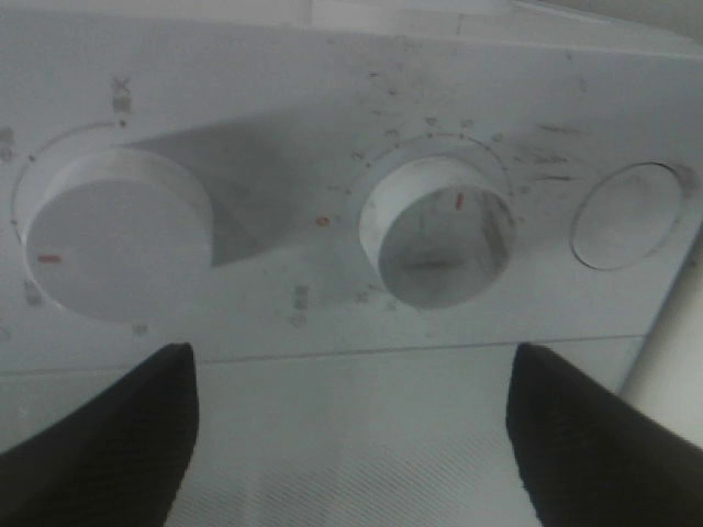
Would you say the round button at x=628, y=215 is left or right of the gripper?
right
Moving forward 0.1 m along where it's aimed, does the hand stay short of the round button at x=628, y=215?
nope
